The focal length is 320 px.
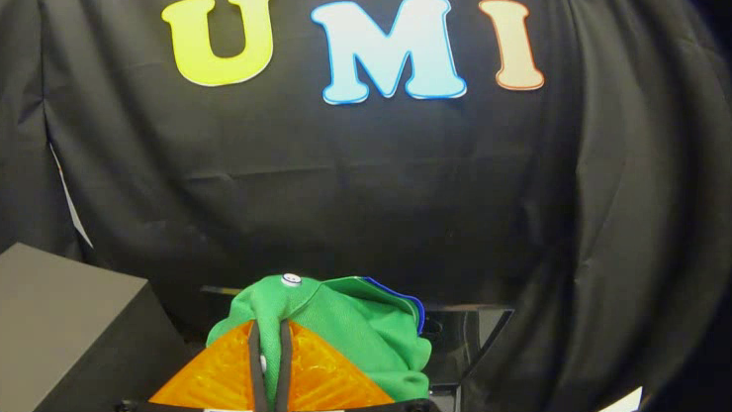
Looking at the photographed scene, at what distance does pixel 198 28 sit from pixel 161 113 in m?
0.292

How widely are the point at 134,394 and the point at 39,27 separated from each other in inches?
48.23

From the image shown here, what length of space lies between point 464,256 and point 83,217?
1.227m

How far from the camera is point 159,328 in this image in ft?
1.175

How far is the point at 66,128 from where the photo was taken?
2.092 ft

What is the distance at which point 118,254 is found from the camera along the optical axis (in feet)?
2.780

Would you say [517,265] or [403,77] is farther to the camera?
[517,265]

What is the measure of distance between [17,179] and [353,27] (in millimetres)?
1082

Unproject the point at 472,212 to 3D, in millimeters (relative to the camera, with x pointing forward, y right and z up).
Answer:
(902, 310, -23)

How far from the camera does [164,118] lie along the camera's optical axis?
72.2 cm

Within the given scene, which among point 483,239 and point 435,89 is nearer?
point 435,89

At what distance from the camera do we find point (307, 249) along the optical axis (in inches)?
35.85

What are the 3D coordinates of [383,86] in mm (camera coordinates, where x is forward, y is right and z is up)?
(746, 56, 329)

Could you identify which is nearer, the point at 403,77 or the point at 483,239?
the point at 403,77

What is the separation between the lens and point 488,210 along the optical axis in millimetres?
908

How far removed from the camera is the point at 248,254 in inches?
36.04

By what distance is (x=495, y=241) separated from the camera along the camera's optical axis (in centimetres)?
95.8

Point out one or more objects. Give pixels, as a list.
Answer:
- green garment (360, 330)
